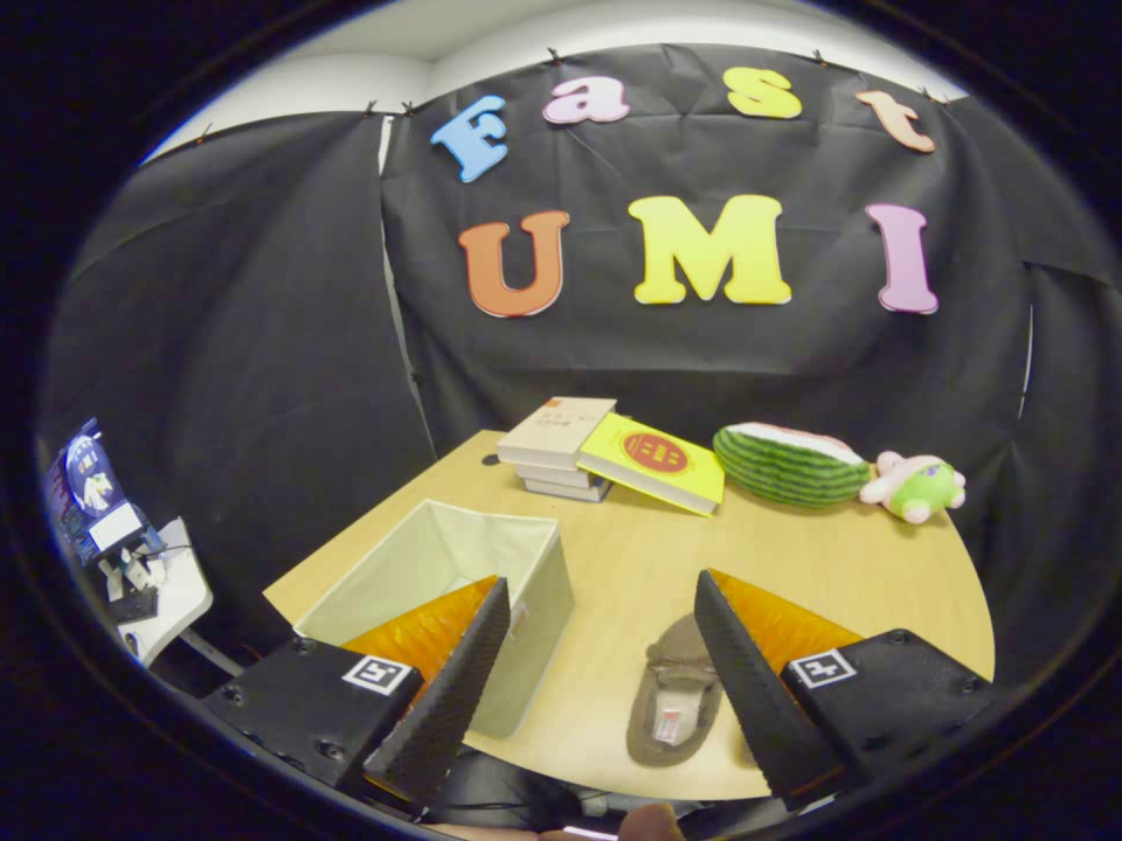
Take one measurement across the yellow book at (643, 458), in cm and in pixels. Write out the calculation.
True size ≈ 27.1 cm
Edge pixels: (589, 437), (723, 489)
Apparent size = sqrt((723 - 589)^2 + (489 - 437)^2) = 144 px
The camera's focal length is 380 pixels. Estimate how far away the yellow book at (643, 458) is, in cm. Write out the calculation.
Depth = focal length * true size / apparent size = 380 * 27.1 / 144 = 71.5 cm
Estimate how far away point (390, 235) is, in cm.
93.1
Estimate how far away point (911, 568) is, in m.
0.40
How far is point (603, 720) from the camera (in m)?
0.30
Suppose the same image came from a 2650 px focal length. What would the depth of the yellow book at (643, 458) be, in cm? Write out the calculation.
Depth = focal length * true size / apparent size = 2650 * 27.1 / 144 = 498.7 cm
